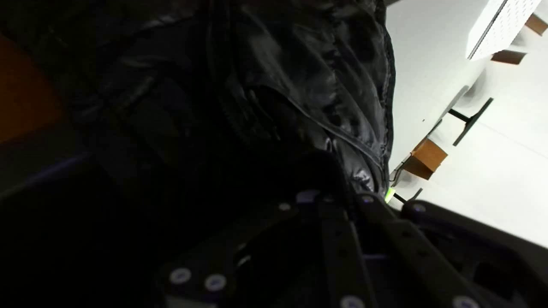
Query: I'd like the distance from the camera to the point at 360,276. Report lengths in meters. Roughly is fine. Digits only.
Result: 0.08
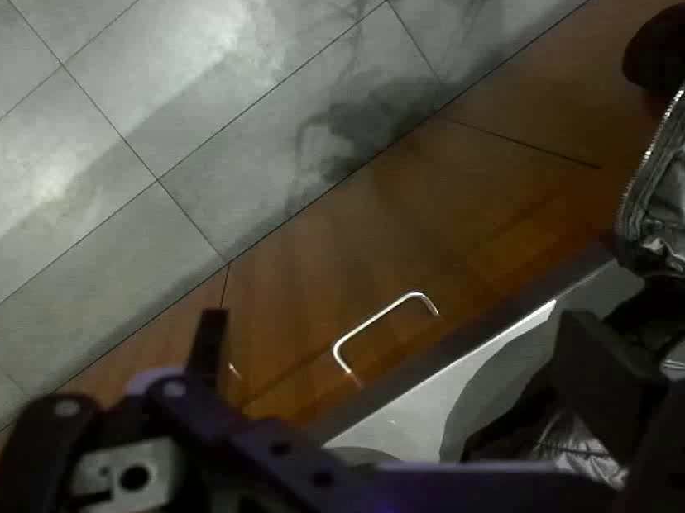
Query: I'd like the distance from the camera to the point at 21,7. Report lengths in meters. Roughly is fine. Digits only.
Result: 1.15
